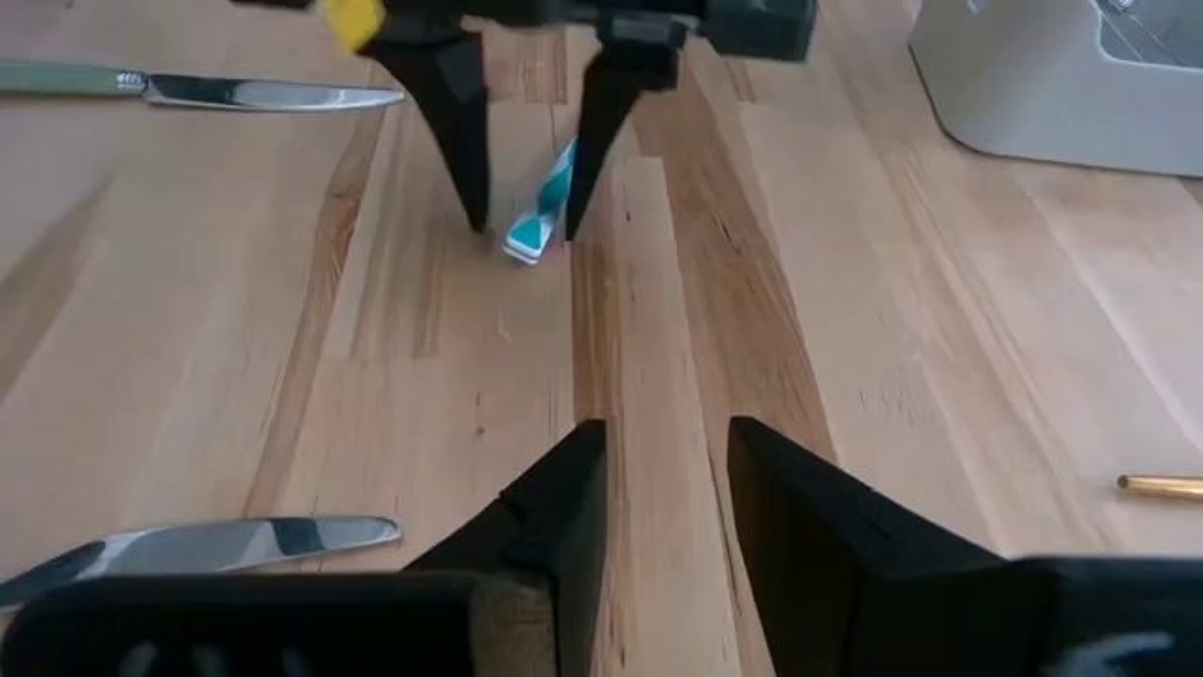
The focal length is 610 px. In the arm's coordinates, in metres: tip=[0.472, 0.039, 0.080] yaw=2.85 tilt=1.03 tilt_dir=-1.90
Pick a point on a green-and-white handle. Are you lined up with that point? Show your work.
Green-and-white handle: at (27, 76)
Spot straight below the gripper: (630, 584)
Gap right in the picture ≈ -0.280 m
Gap up in the picture ≈ 0.215 m
Picture right, in the arm's axes = (cos(yaw), sin(yaw)) = (cos(2.85), sin(2.85)) = (-0.958, 0.287)
Picture up, in the arm's axes = (-sin(yaw), cos(yaw)) = (-0.287, -0.958)
Move = gap right * picture right + gap up * picture up = -0.280 * (-0.958, 0.287) + 0.215 * (-0.287, -0.958) = (0.207, -0.286) m
Goal = tip + move = (0.472, 0.039) + (0.207, -0.286) = (0.679, -0.247) m
Distance to move = sqrt(0.207^2 + (-0.286)^2) = 0.353 m
Lined up (within 0.02 m)? 0.353 >= 0.02, so no
